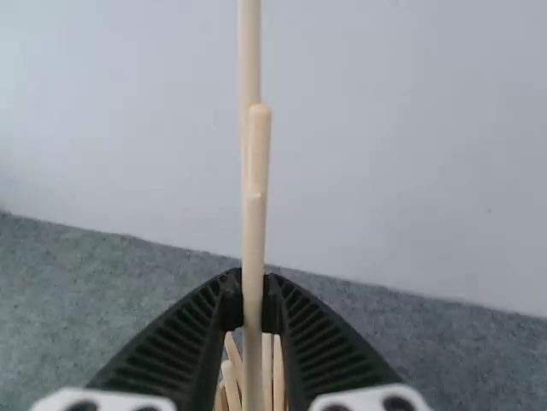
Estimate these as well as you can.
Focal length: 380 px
The point at <307, 95> sits 332 mm from the camera.
Between the point at <208, 67> and the point at <65, 333>, the object deeper in the scene is the point at <65, 333>.
Depth-wise, of the point at <498, 222> and the point at <147, 211>, the nearer is the point at <498, 222>.
Seen from the camera, the point at <487, 271> lies at a depth of 399 mm.
The scene depth at the point at <275, 157> is 379 mm.
